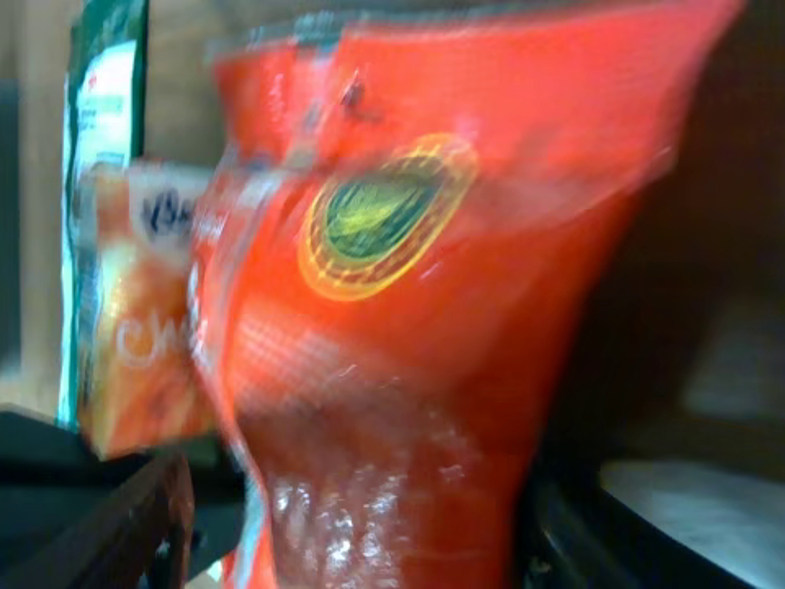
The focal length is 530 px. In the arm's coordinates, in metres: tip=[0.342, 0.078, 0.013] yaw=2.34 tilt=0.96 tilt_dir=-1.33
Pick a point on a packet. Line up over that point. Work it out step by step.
Packet: at (453, 141)
Where the gripper would land: (332, 486)
Offset right in the image ≈ 0.021 m
Offset up in the image ≈ 0.059 m
Image right, in the arm's axes = (cos(yaw), sin(yaw)) = (cos(2.34), sin(2.34)) = (-0.696, 0.718)
Image up, in the arm's axes = (-sin(yaw), cos(yaw)) = (-0.718, -0.696)
Move = offset right × image right + offset up × image up = 0.021 × (-0.696, 0.718) + 0.059 × (-0.718, -0.696) = (-0.057, -0.026) m
Goal = tip + move = (0.342, 0.078) + (-0.057, -0.026) = (0.285, 0.052) m
Length of the move = √((-0.057)² + (-0.026)²) = 0.063 m
Already lined up (within 0.02 m)? 0.063 ≥ 0.02, so no
